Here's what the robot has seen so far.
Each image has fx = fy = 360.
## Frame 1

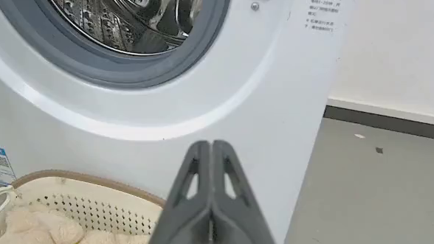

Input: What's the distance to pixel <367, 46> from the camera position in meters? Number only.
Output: 0.907
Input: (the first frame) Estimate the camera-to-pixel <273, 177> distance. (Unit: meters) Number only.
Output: 0.530
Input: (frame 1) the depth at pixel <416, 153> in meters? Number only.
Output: 0.975
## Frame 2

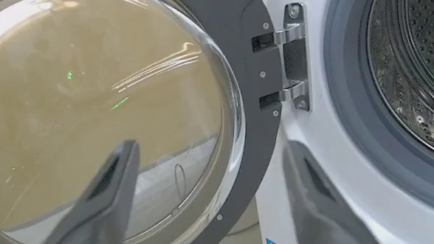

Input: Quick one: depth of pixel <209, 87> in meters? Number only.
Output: 0.383
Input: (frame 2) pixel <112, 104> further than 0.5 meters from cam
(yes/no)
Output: no
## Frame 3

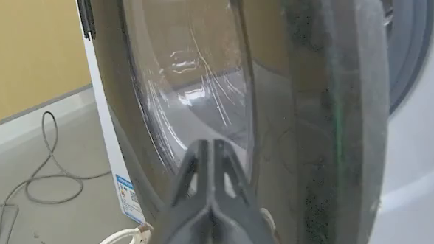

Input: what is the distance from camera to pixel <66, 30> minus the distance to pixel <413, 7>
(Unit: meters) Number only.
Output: 0.832
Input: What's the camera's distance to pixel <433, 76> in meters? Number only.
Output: 0.331
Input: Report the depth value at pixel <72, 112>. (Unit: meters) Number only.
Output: 1.265
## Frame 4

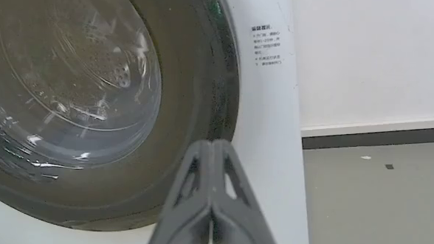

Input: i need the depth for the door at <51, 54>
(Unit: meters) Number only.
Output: 0.514
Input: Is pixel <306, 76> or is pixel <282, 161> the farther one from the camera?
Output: pixel <306, 76>
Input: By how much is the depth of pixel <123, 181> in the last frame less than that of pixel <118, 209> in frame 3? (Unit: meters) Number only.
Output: 0.330
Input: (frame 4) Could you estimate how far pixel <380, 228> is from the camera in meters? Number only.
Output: 0.766
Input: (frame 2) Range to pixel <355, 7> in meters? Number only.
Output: 0.403
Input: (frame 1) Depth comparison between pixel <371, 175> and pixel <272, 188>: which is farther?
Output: pixel <371, 175>
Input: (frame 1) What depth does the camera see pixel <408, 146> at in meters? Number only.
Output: 0.995
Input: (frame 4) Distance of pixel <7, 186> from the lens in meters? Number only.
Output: 0.545
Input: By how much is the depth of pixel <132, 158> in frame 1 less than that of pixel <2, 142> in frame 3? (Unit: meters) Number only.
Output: 0.509
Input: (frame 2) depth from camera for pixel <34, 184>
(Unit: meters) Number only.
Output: 0.337
